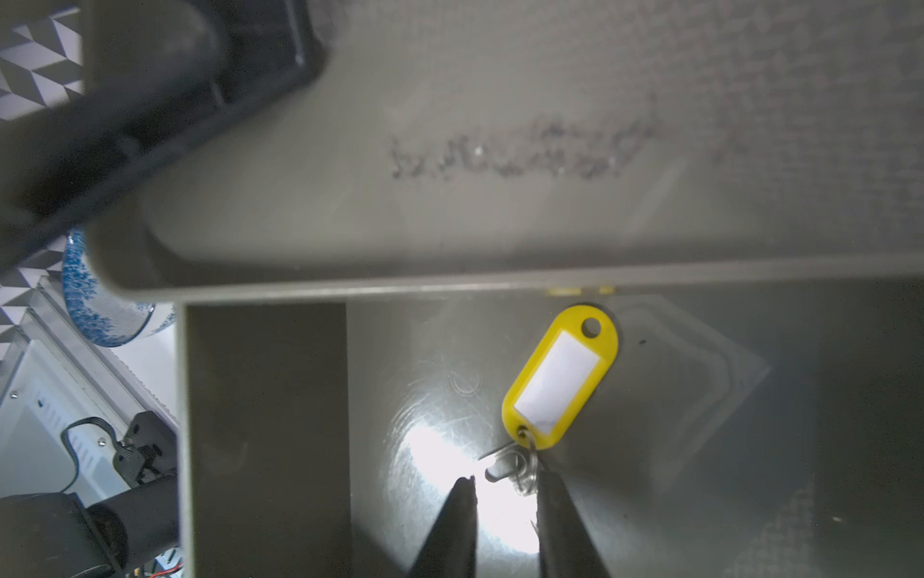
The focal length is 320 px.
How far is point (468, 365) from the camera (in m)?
0.121
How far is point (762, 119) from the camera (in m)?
0.049
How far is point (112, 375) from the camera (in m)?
0.389
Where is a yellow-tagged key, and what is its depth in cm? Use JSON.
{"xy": [572, 358], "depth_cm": 10.7}
